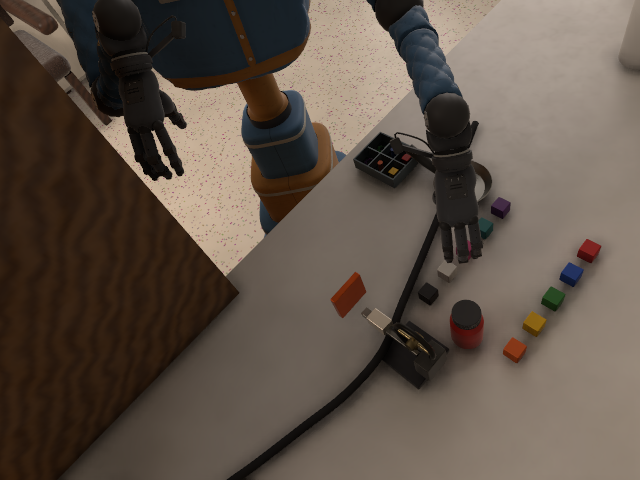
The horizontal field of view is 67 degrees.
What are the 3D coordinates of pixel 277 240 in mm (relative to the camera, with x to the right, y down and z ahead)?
(-97, 1, 1105)

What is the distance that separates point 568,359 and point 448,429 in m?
0.233

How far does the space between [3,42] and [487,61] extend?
1.079m

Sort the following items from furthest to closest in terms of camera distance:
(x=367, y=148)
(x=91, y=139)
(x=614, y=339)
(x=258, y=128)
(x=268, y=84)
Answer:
1. (x=258, y=128)
2. (x=268, y=84)
3. (x=367, y=148)
4. (x=614, y=339)
5. (x=91, y=139)

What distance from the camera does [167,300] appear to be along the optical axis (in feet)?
2.977

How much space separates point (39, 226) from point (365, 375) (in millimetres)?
563

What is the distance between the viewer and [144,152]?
817 mm

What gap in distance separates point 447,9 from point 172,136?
5.750ft

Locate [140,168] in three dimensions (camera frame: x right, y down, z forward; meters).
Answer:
(-1.013, -0.404, 2.739)

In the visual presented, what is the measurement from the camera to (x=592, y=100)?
109.0cm

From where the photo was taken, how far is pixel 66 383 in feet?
2.725

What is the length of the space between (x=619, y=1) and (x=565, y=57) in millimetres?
240

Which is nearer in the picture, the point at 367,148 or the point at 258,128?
the point at 367,148

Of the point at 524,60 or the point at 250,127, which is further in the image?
the point at 250,127

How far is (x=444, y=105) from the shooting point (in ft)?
2.494

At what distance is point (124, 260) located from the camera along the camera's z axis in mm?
792

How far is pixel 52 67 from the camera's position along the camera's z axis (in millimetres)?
2652

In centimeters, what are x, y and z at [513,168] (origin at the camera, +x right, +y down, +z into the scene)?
(41.7, -15.4, 104.6)

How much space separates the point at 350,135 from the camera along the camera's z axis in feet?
8.052

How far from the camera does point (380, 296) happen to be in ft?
3.160

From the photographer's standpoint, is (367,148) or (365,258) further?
(367,148)

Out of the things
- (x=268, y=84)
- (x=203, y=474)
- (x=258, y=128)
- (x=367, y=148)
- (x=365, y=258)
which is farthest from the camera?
(x=258, y=128)

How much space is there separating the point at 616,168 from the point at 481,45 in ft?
1.657
